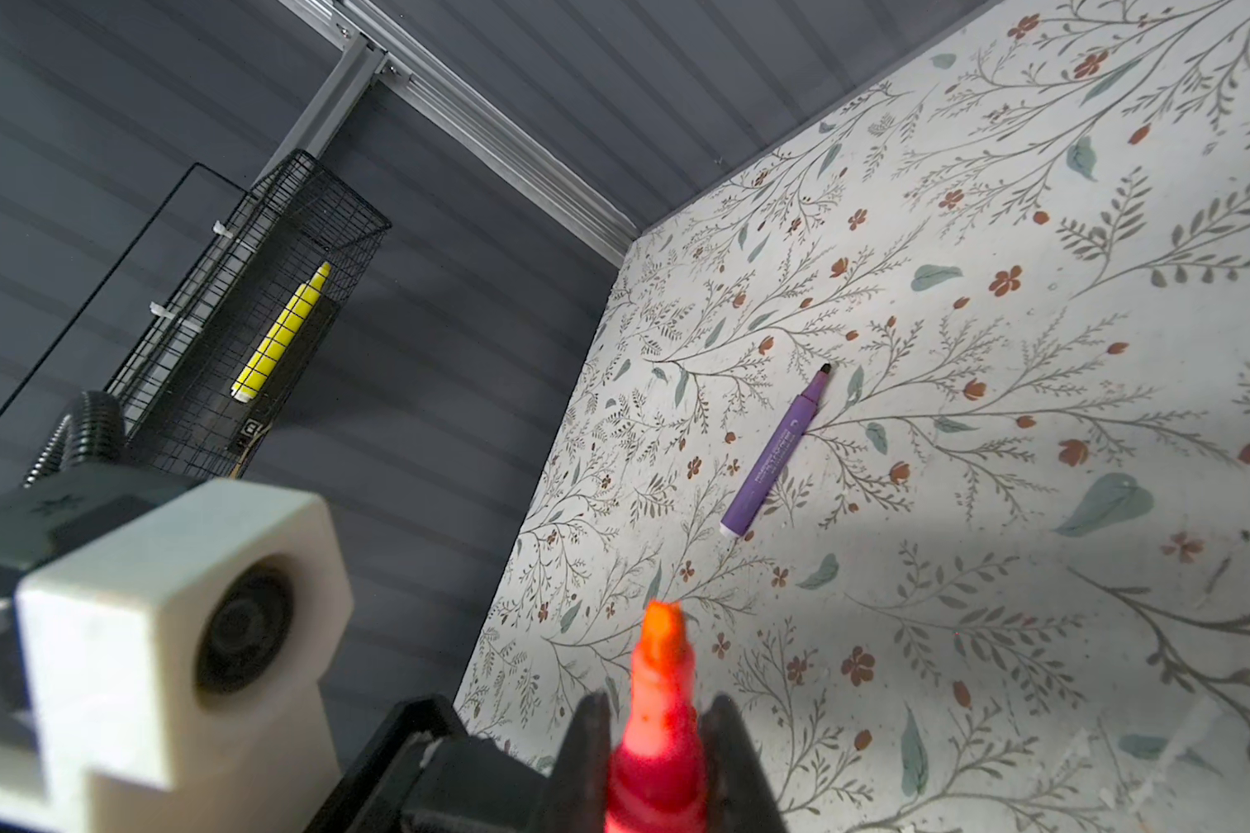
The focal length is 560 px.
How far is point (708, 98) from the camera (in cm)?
59.6
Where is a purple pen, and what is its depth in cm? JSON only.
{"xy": [777, 451], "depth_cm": 35.7}
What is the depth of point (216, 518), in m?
0.090
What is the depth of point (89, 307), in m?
0.490
